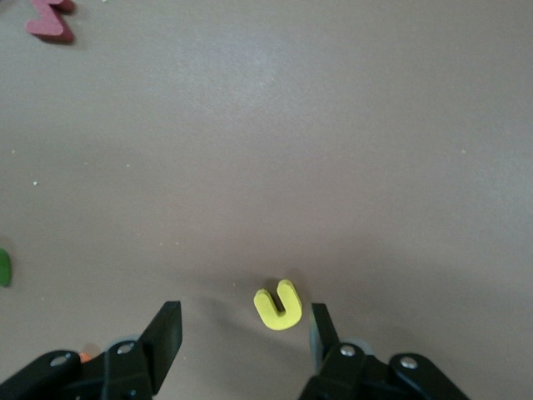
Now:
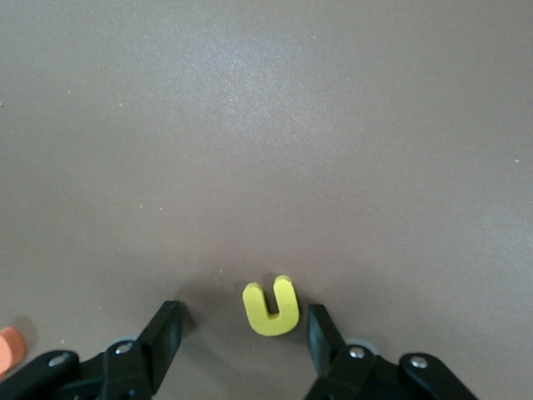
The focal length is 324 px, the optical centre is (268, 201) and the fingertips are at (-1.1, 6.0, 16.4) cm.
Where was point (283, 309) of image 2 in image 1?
[287, 307]
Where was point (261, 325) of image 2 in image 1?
[273, 321]
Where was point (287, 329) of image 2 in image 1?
[293, 324]
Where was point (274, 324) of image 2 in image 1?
[283, 320]
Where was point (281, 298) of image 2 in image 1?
[284, 299]
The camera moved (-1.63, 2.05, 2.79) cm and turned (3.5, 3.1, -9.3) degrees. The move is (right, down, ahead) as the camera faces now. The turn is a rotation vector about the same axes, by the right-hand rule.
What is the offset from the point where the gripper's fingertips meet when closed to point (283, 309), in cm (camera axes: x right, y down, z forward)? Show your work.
In image 1: (287, 307)
Lens distortion: small
Corrected for the turn = (287, 307) rotated by (-3.5, -3.1, 9.3) degrees = (250, 330)
Parallax in x = 250 - 283 = -33 px
Pixels from centre = 250 - 268 = -18 px
Depth = (focal length * move right - pixels from centre * move ahead) / parallax = (324 * (-1.63) - (-18) * 2.79) / (-33) = (-528.12 - (-50.22)) / (-33) = -477.9 / (-33) = 14.5 cm
Right of the camera = (x - centre x) * depth / focal length = (283 - 268) * 14.5 / 324 = 0.7 cm
Down from the camera = (y - centre y) * depth / focal length = (309 - 201) * 14.5 / 324 = 4.8 cm
Offset = (right, down, depth) - fingertips = (0.7, 4.8, 14.5) - (-1.1, 6.0, 16.4) = (1.8, -1.2, -1.9) cm
Between the fingers? maybe
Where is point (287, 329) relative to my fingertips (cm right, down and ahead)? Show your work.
In image 1: (293, 324)
Lens distortion: small
Corrected for the turn = (293, 324) rotated by (-3.5, -3.1, 9.3) degrees = (254, 348)
Parallax in x = 254 - 287 = -33 px
Pixels from centre = 254 - 268 = -14 px
Depth = (focal length * move right - pixels from centre * move ahead) / parallax = (324 * (-1.63) - (-14) * 2.79) / (-33) = (-528.12 - (-39.06)) / (-33) = -489.06 / (-33) = 14.8 cm
Right of the camera = (x - centre x) * depth / focal length = (287 - 268) * 14.8 / 324 = 0.9 cm
Down from the camera = (y - centre y) * depth / focal length = (329 - 201) * 14.8 / 324 = 5.8 cm
Offset = (right, down, depth) - fingertips = (0.9, 5.8, 14.8) - (-1.1, 6.0, 16.4) = (2.0, -0.2, -1.6) cm
Between the fingers? yes
